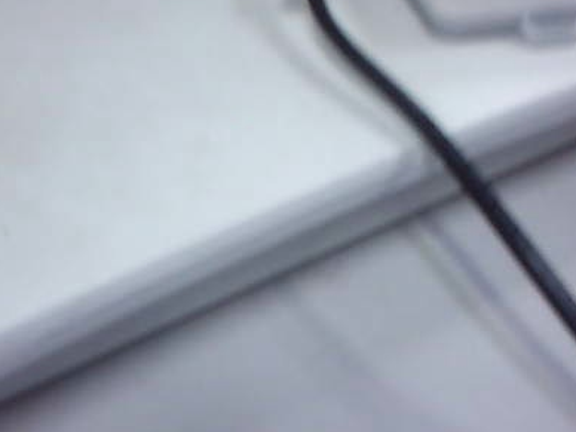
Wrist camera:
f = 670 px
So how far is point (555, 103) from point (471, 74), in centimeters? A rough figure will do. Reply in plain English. In the real scene, point (555, 103) and point (471, 74) are separated by 3 cm, point to point.
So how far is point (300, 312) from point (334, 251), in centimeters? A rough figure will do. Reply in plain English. In the real scene, point (300, 312) and point (334, 251) are separated by 3 cm, point to point.
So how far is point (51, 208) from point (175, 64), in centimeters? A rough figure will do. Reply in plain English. In the real scene, point (51, 208) and point (175, 64) are separated by 8 cm, point to point.
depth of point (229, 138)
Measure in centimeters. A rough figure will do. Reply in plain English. The distance between the lens and point (229, 138) is 22 cm.
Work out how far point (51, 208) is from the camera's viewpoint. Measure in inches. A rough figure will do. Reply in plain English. From the viewpoint of this photo, point (51, 208) is 8 in away.
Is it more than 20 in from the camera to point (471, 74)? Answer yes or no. no
